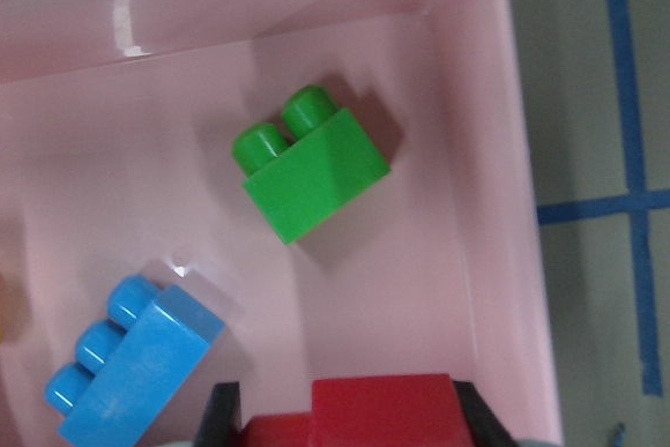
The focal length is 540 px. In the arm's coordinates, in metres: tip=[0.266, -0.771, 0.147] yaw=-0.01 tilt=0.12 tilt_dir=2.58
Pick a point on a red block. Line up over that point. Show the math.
Red block: at (380, 430)
Going straight down, the gripper lands at: (342, 408)
Offset right in the image ≈ 0.011 m
Offset up in the image ≈ 0.008 m, after correcting for the viewing angle (in raw pixels, the point is below the landing spot)
Image right, in the arm's axes = (cos(yaw), sin(yaw)) = (cos(-0.01), sin(-0.01)) = (1.000, -0.010)
Image up, in the arm's axes = (-sin(yaw), cos(yaw)) = (0.010, 1.000)
Move = offset right · image right + offset up · image up = 0.011 · (1.000, -0.010) + 0.008 · (0.010, 1.000) = (0.011, 0.008) m
Goal = tip + move = (0.266, -0.771) + (0.011, 0.008) = (0.277, -0.763) m
Length of the move = √(0.011² + 0.008²) = 0.014 m
Already lined up (within 0.02 m)? 0.014 < 0.02, so yes
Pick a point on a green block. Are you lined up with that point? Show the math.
Green block: at (313, 174)
Going straight down, the gripper lands at: (342, 408)
Offset right in the image ≈ -0.016 m
Offset up in the image ≈ 0.072 m
Image right, in the arm's axes = (cos(yaw), sin(yaw)) = (cos(-0.01), sin(-0.01)) = (1.000, -0.010)
Image up, in the arm's axes = (-sin(yaw), cos(yaw)) = (0.010, 1.000)
Move = offset right · image right + offset up · image up = -0.016 · (1.000, -0.010) + 0.072 · (0.010, 1.000) = (-0.015, 0.072) m
Goal = tip + move = (0.266, -0.771) + (-0.015, 0.072) = (0.251, -0.699) m
Length of the move = √((-0.015)² + 0.072²) = 0.074 m
Lined up (within 0.02 m)? 0.074 ≥ 0.02, so no
